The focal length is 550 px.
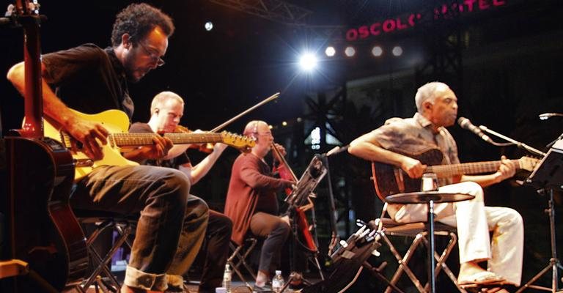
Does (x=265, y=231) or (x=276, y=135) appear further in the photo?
(x=276, y=135)

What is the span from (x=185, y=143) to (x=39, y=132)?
1.45m

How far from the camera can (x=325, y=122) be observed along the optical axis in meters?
8.84

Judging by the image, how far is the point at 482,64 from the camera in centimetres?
754

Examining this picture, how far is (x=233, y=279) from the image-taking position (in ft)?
22.5

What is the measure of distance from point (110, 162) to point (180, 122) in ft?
20.7

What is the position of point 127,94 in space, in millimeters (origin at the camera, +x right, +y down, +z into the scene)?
(-890, -302, 3150)

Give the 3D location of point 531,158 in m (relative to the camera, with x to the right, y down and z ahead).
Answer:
(1.83, 0.09, 3.99)

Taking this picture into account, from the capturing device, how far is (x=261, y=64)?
9.30m

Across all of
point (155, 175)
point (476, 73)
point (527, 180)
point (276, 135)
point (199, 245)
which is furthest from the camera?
point (276, 135)

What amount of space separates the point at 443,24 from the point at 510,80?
3.76ft

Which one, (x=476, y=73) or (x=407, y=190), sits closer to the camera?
(x=407, y=190)

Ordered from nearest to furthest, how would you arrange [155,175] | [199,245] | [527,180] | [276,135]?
1. [155,175]
2. [199,245]
3. [527,180]
4. [276,135]

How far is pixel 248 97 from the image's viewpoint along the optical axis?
9297 mm

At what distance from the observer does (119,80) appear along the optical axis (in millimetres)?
3021

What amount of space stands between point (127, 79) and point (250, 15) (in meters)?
5.50

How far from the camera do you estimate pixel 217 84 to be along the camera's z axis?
9102 mm

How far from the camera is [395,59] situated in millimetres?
8703

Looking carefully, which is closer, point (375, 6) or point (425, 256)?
point (425, 256)

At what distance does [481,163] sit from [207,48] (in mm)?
5643

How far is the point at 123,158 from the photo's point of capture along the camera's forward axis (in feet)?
8.86

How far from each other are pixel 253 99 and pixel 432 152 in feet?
18.4

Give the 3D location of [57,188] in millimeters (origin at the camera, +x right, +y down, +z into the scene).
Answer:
(-840, 158, 2049)
